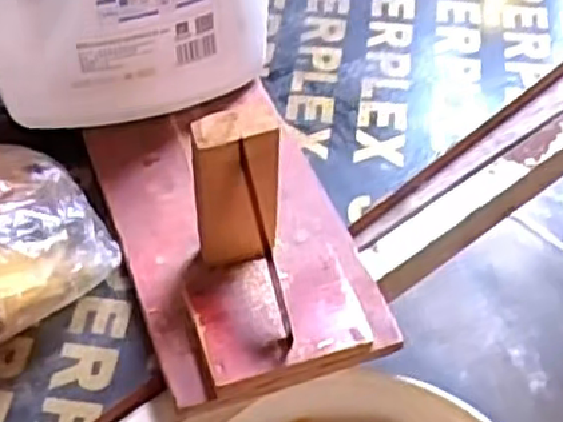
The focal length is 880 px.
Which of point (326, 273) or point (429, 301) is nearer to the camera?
point (326, 273)

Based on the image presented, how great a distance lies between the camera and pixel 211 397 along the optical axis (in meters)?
0.417

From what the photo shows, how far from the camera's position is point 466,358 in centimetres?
90.3

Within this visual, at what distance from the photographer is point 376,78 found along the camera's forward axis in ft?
1.942

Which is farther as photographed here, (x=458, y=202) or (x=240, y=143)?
(x=458, y=202)

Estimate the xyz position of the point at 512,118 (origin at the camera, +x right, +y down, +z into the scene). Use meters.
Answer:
(0.151, -0.061, 0.589)

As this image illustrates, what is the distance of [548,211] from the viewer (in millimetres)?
1038

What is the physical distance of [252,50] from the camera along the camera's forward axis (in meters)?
0.536

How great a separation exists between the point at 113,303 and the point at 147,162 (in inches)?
3.82

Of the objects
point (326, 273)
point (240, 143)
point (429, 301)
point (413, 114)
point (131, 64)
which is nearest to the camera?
point (240, 143)

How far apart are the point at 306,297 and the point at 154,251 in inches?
3.52

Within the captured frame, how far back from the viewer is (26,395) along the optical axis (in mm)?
430

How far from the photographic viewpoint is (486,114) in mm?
570

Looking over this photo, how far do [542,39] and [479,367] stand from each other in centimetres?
39.6

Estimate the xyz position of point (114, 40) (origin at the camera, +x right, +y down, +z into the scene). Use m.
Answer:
(-0.092, -0.094, 0.485)

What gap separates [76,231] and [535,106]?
1.053 ft

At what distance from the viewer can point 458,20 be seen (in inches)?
24.84

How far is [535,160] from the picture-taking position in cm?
55.6

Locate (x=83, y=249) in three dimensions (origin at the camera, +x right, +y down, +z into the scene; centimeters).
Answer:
(-10.1, 2.0, 44.6)

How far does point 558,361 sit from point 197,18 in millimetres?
585

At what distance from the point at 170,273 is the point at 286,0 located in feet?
0.877

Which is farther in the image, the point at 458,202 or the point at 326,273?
the point at 458,202

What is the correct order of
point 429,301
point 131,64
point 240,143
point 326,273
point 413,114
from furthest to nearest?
point 429,301 → point 413,114 → point 131,64 → point 326,273 → point 240,143
